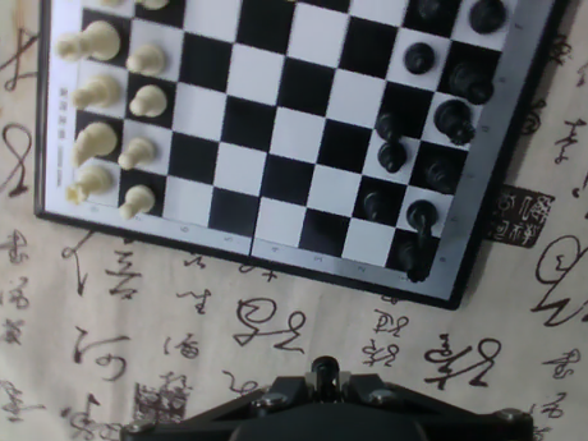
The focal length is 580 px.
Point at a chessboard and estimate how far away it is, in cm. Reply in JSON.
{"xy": [280, 133], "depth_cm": 26.6}
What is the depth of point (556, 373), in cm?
32.2
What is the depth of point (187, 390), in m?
0.34
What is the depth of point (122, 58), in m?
0.26
